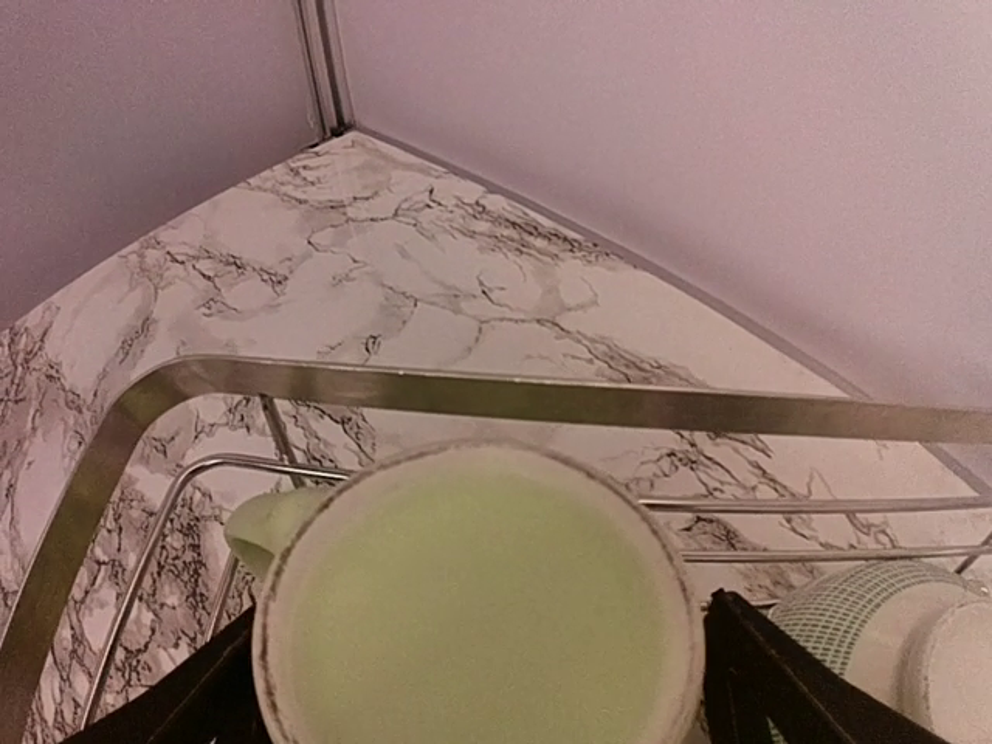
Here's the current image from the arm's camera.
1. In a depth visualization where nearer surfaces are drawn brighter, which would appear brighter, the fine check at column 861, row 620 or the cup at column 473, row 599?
the cup
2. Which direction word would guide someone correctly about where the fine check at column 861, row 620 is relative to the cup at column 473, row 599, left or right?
right
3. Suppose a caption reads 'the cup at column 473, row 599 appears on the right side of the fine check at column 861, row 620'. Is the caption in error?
yes
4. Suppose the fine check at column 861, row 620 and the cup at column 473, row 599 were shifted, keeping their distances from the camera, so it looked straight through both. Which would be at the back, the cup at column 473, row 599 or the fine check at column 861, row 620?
the fine check
